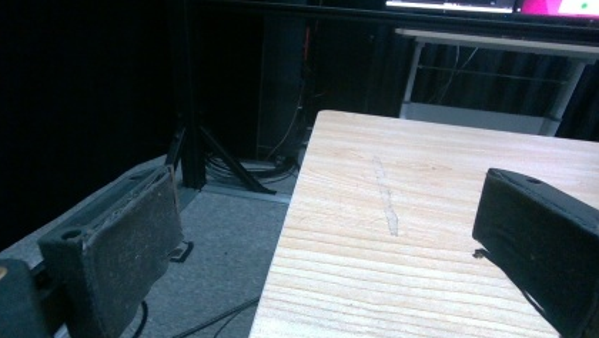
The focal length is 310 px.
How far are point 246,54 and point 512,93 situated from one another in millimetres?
1133

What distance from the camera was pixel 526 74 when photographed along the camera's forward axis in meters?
1.278

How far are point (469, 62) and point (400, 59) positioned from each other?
29.6 centimetres

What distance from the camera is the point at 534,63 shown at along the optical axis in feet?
4.132

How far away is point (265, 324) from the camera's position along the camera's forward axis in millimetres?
155

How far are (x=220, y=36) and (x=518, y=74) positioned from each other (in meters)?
1.227

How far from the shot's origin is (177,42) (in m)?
0.854

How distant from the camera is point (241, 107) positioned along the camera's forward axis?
4.352ft

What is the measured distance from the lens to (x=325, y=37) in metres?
1.281

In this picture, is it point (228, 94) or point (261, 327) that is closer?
point (261, 327)

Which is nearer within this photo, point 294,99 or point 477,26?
point 477,26

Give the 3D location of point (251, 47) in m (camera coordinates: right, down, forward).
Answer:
(-0.191, -0.484, 1.232)

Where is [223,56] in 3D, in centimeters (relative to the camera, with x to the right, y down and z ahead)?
(-30.4, -44.8, 122.6)

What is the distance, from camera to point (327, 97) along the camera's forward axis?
4.521 feet

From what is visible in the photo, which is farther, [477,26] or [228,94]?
[228,94]

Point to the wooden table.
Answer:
(424, 211)

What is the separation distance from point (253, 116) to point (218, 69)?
23.7 cm

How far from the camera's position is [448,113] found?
130.9 centimetres
